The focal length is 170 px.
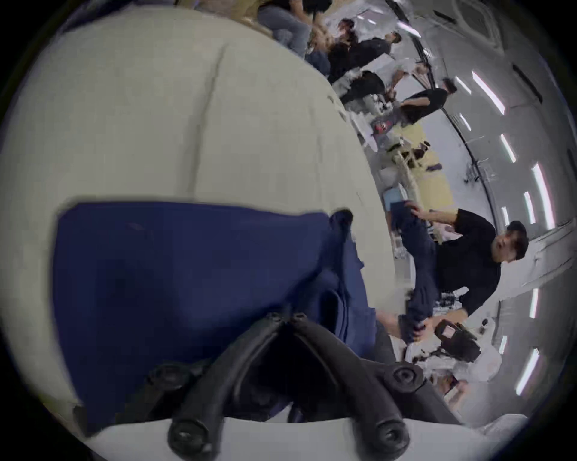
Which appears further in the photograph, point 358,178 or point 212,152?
point 358,178

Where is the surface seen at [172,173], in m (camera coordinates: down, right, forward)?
(-0.054, -0.107, 0.129)

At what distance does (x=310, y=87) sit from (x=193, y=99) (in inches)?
15.61

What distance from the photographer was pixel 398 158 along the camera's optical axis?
2.315 metres

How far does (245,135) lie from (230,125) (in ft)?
0.078

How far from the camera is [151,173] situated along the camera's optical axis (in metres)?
0.114

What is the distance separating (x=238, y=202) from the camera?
0.570ft

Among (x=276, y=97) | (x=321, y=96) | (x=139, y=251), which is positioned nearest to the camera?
(x=139, y=251)

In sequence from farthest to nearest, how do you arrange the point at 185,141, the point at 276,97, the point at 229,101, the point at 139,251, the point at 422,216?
the point at 422,216, the point at 276,97, the point at 229,101, the point at 185,141, the point at 139,251

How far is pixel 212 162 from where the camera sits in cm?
15.9

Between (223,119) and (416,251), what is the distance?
3.722 feet

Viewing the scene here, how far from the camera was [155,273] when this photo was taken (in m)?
0.106

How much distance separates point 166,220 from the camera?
0.119 meters

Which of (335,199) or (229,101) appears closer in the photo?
(229,101)

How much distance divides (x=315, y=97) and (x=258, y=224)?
17.18 inches

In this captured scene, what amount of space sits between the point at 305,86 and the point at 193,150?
405 millimetres

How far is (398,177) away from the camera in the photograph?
7.715ft

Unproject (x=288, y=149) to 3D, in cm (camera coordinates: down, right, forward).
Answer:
(-12.7, 0.1, 24.7)

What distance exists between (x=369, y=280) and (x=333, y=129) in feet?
1.326

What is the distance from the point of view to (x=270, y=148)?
0.721 ft

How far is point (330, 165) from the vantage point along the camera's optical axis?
1.076ft

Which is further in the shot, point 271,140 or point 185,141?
point 271,140

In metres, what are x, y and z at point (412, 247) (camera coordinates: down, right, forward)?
(0.098, 0.766, 0.875)
